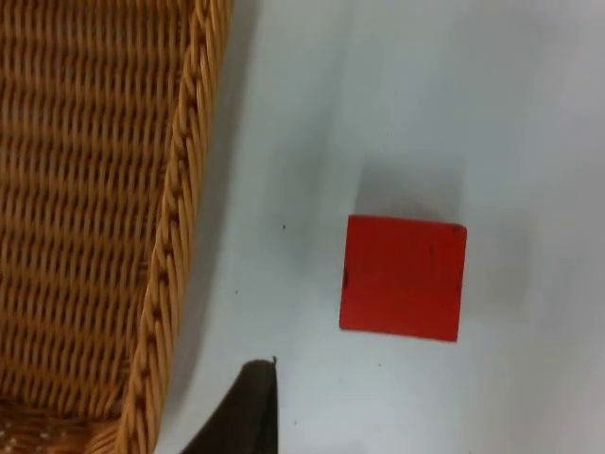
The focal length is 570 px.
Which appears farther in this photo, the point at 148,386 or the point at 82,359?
the point at 82,359

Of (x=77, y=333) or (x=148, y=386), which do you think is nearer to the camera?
(x=148, y=386)

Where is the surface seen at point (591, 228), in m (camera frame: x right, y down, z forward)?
(0.137, -0.007, 0.276)

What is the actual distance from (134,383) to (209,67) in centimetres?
13.2

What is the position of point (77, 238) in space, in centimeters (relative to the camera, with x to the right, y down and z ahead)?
(-11.5, -0.2, 29.6)

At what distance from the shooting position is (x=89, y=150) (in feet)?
0.97

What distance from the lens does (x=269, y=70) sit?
0.29 meters

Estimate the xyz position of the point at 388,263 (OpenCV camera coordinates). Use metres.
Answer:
(0.036, 0.008, 0.238)

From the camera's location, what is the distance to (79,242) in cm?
29.7

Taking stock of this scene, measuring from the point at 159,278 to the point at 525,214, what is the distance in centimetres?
17.4

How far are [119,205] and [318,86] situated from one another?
11.7 cm

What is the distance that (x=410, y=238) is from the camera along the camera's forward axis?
0.778 ft

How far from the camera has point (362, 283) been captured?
9.43 inches

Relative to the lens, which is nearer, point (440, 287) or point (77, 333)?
point (440, 287)

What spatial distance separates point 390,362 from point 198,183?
0.433 feet

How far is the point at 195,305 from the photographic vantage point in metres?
0.30

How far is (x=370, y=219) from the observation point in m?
0.24

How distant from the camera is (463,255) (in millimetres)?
234

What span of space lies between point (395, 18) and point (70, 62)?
164mm

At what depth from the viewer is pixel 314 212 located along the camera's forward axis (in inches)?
11.50
